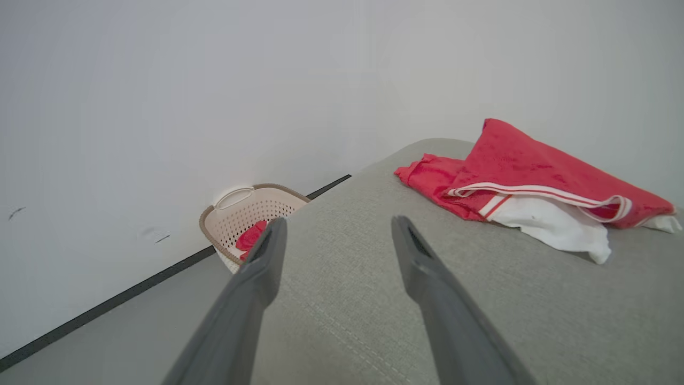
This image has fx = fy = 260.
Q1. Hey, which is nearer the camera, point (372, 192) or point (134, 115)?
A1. Point (372, 192)

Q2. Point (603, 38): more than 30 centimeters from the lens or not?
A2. Yep

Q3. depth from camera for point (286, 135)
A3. 78.1 centimeters

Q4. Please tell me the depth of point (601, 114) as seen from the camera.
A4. 50.5 centimeters

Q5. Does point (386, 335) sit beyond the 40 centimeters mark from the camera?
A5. Nope

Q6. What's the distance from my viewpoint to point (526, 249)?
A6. 26.1 centimeters

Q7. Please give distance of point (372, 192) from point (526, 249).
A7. 17.9 centimeters

